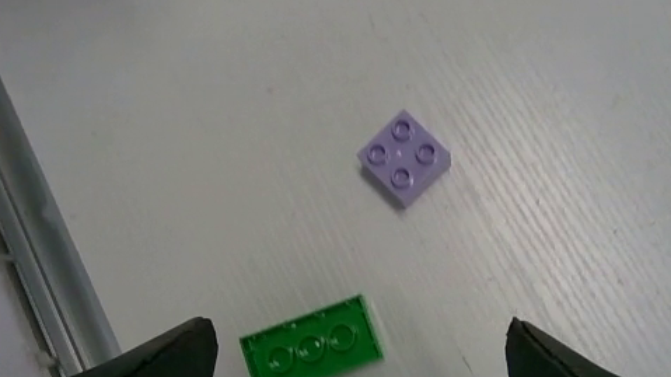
* **grip width for the lavender lego at pixel (405, 159):** 3.4cm
* **straight-line distance the lavender lego at pixel (405, 159) to the long green lego at pixel (313, 345):** 9.9cm
